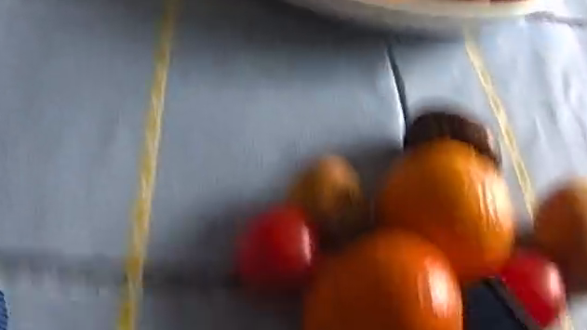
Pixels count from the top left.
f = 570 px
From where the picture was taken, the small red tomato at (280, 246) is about 17 centimetres away.
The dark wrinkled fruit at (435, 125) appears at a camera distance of 20 centimetres.
